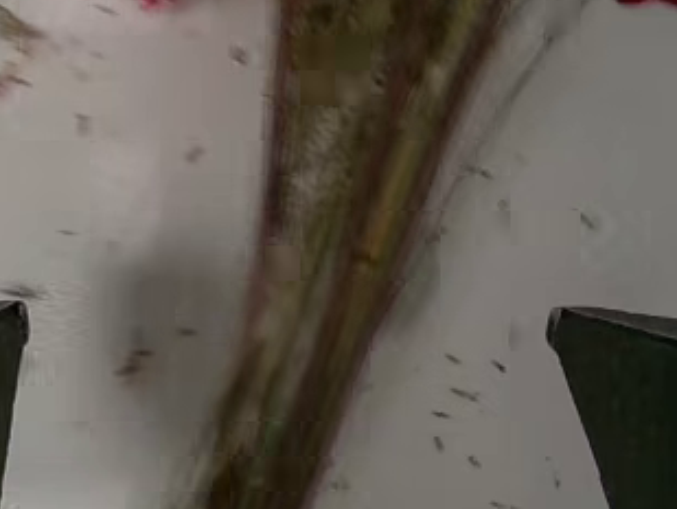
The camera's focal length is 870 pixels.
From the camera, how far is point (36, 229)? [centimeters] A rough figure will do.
Around 13 cm
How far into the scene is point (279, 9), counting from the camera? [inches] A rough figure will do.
Around 5 in
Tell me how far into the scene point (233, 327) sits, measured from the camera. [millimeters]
Around 130 mm
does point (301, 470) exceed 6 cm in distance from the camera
Yes
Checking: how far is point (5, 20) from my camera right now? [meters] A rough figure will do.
Around 0.13 m
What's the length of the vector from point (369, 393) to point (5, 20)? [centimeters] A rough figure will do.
Around 8 cm
